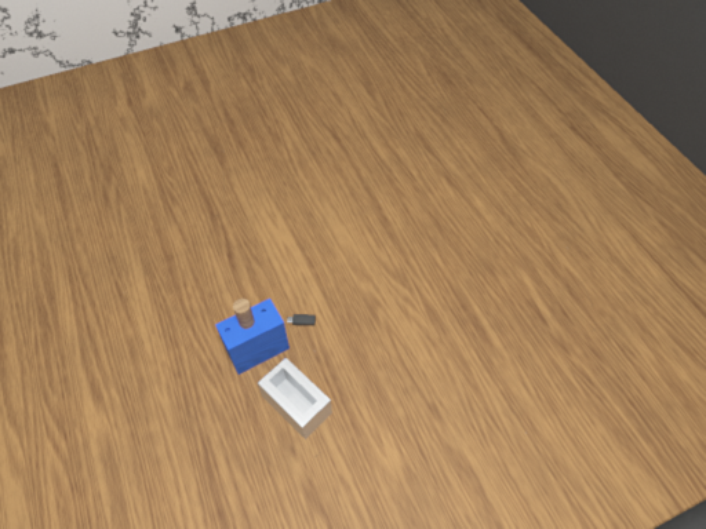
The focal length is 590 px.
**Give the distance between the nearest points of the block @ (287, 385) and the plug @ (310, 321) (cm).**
roughly 6.6 cm

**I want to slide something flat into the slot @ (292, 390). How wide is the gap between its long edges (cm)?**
roughly 2.3 cm

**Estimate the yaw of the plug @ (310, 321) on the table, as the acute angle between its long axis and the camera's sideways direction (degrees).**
roughly 2 deg

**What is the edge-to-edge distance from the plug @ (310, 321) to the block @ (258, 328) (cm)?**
roughly 1.4 cm

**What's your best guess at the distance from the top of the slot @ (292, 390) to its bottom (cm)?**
roughly 3.4 cm

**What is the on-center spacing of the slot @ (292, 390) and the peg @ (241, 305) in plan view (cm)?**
roughly 9.4 cm

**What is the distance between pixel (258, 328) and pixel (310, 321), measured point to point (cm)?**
roughly 9.6 cm

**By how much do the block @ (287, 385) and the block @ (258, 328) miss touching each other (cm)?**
roughly 2.9 cm

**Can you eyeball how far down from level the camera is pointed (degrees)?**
roughly 56 deg

